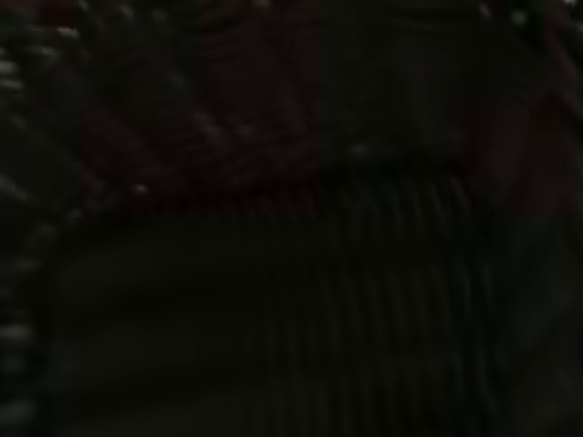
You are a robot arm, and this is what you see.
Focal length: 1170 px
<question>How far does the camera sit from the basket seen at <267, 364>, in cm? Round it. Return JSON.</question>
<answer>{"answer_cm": 35}</answer>
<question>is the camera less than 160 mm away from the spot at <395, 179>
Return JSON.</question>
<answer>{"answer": false}</answer>
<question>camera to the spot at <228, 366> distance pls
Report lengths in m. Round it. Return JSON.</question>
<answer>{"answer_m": 0.35}</answer>
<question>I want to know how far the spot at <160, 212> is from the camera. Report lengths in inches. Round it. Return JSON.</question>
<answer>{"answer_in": 15}</answer>
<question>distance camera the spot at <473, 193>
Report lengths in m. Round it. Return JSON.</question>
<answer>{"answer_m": 0.34}</answer>
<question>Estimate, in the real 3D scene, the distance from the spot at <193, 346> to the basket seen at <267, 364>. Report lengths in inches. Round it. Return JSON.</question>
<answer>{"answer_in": 1}</answer>
